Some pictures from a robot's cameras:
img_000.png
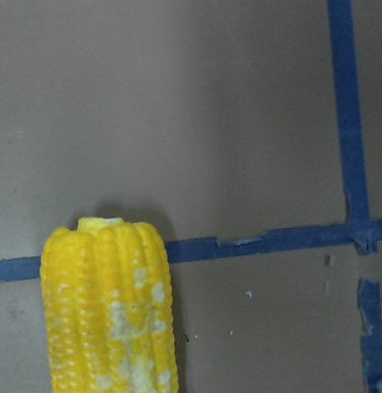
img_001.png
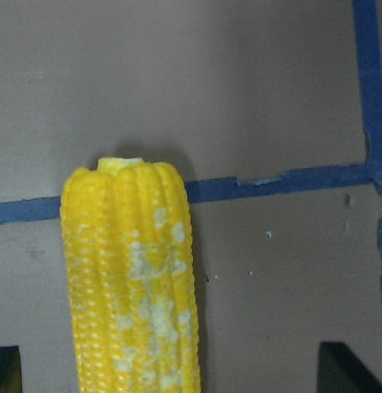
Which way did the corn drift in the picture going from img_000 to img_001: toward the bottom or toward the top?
toward the top
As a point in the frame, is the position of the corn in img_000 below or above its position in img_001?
below
